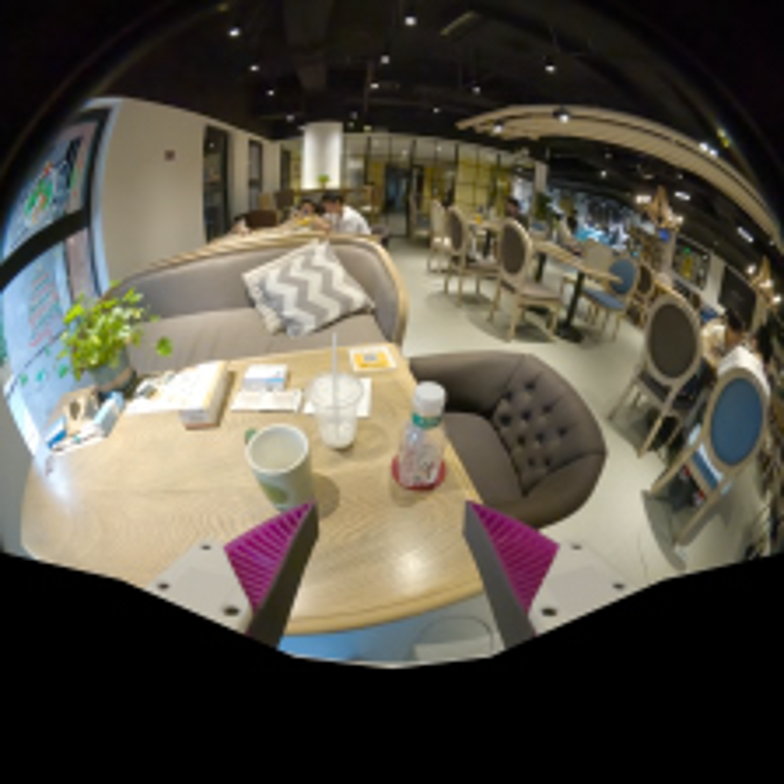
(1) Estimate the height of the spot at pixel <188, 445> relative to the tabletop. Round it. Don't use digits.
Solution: Zero centimetres
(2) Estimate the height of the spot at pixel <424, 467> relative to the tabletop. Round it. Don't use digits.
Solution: Five centimetres
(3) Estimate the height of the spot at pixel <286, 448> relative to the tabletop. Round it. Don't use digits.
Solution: Six centimetres
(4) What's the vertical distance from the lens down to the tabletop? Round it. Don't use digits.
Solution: Forty centimetres
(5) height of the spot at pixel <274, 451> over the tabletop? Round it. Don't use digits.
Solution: Six centimetres
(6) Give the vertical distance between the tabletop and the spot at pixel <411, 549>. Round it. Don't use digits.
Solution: Zero centimetres
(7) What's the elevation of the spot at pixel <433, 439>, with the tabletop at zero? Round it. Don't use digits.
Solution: Ten centimetres
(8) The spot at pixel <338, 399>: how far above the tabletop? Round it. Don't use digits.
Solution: Ten centimetres
